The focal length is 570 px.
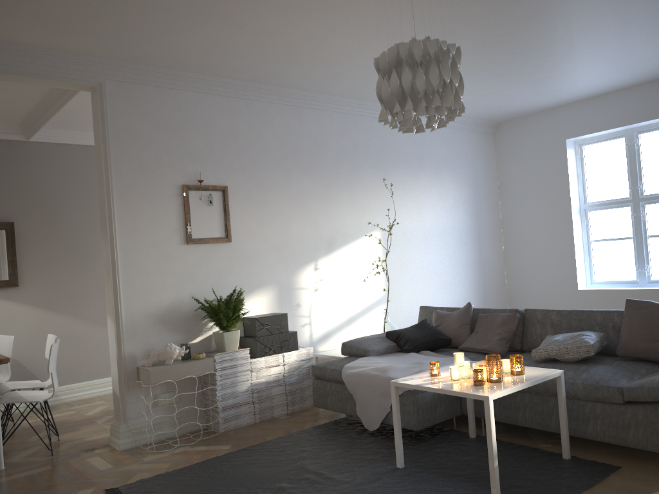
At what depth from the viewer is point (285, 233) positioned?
16.7 ft

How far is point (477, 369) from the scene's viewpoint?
121 inches

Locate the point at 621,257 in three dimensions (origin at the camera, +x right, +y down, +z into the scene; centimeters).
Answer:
(323, 2, 632)

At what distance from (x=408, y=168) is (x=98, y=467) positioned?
412 cm

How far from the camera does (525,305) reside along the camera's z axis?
699 cm

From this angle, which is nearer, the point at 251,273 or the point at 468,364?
the point at 468,364

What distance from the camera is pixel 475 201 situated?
6.88 meters

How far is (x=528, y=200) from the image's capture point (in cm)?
688

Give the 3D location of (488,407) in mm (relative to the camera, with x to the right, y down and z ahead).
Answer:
(775, 741, 2789)

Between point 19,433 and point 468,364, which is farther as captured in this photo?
point 19,433

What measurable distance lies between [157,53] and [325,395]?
278 centimetres

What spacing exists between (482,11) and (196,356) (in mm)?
3109

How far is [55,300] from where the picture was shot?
229 inches

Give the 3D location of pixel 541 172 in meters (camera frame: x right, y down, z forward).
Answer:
(2.50, -0.99, 6.73)

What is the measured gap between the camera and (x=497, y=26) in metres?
4.04

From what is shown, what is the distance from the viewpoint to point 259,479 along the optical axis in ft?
10.7

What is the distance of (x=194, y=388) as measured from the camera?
4450 mm

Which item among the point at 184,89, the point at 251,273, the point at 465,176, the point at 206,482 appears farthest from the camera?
the point at 465,176

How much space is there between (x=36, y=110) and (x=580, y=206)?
5.77 m

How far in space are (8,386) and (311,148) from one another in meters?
3.25

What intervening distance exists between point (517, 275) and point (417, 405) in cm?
386

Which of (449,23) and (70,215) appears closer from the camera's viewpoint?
(449,23)

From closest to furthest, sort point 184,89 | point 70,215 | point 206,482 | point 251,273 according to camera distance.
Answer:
point 206,482, point 184,89, point 251,273, point 70,215
